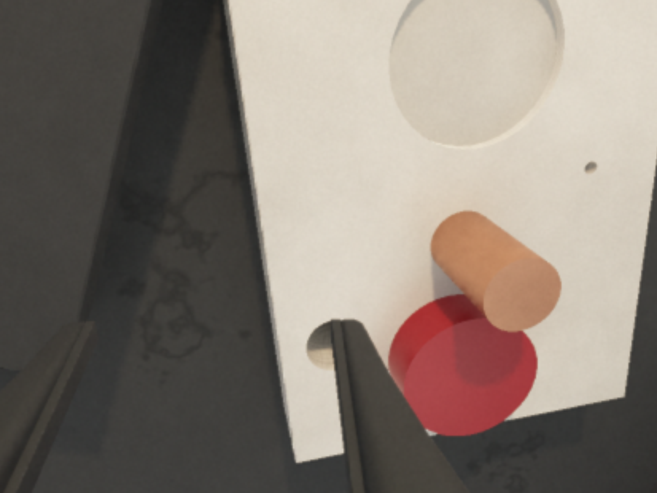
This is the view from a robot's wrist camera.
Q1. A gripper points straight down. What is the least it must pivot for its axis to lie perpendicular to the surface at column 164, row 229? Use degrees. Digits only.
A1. 0

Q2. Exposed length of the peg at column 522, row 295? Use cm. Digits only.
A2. 3.7

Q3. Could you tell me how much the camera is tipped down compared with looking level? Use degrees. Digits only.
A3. 64

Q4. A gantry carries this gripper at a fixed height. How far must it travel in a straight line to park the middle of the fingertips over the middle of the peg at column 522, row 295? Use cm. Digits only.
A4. 8.3

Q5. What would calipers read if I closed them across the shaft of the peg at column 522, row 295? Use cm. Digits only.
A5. 2.2

